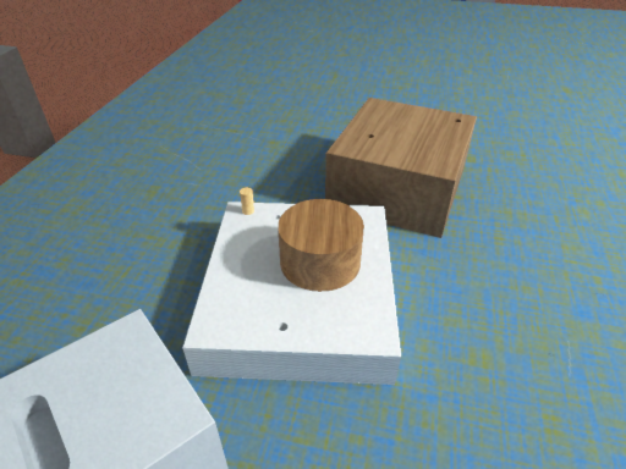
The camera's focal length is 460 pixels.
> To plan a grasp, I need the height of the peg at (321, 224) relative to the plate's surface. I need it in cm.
2.8
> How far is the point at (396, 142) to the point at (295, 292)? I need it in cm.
14.1
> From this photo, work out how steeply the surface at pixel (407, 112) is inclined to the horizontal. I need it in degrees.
0
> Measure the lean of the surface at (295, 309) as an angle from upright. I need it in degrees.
90
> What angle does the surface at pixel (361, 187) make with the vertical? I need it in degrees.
0
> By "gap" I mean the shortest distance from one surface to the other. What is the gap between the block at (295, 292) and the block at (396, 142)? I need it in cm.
1.3
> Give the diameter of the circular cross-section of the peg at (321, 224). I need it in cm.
4.6
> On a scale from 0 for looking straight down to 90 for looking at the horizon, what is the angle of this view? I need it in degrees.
49
